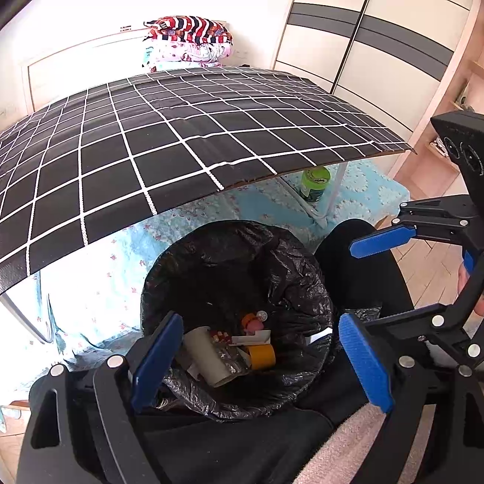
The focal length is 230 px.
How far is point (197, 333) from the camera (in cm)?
34.0
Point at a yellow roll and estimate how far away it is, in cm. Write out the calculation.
Pixel: (262, 355)
Opposite edges: (250, 358), (274, 352)
Size in the image = sqrt((274 - 250)^2 + (358 - 352)^2) = 25 px
True size ≈ 3.9 cm
Distance from the camera = focal length * true size / size in the image = 230 * 3.9 / 25 = 35.9 cm
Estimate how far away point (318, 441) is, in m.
0.161
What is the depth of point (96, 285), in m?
0.352
